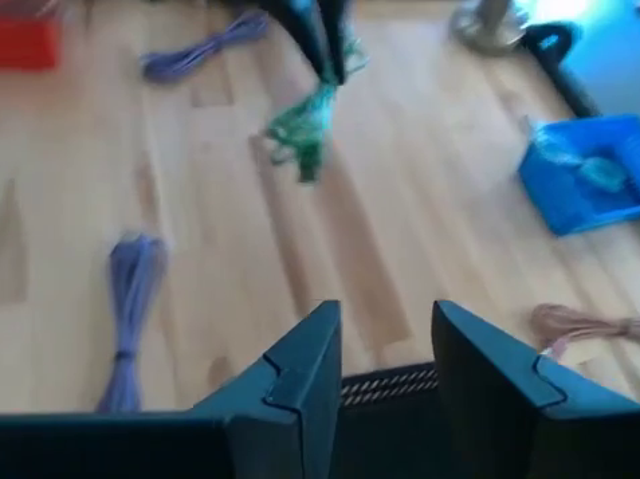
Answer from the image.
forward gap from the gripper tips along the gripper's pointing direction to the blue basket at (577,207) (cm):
29.8
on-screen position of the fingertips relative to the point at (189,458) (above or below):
above
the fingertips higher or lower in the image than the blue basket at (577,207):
lower
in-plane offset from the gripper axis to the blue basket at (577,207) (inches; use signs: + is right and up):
7.9, -2.2
